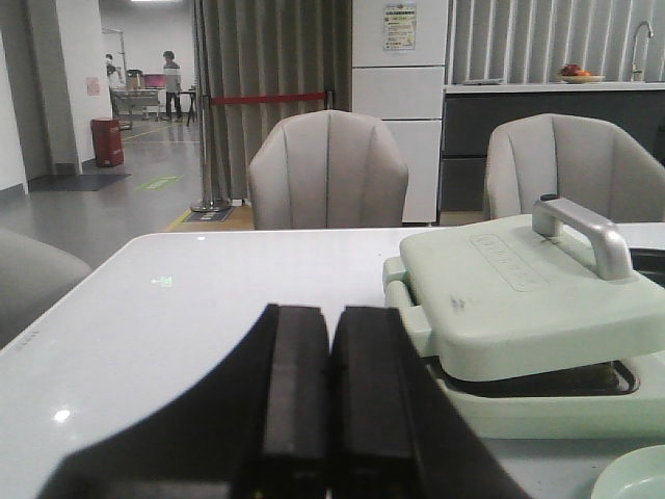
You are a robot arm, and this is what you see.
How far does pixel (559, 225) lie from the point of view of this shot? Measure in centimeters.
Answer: The camera is 47.6cm from pixel (559, 225).
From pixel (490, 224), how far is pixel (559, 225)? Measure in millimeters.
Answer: Just about 90mm.
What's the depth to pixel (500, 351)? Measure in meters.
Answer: I'd say 0.343m.
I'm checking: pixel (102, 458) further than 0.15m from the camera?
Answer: No.
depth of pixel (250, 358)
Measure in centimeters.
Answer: 9.1cm or so.
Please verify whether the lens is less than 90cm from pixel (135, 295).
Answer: Yes.
